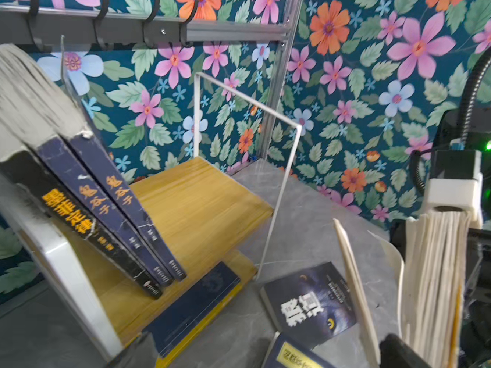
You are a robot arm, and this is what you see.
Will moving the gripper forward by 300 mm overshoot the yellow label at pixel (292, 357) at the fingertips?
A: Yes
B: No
A
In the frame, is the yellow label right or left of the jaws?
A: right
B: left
A
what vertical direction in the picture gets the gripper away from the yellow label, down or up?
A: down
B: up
B
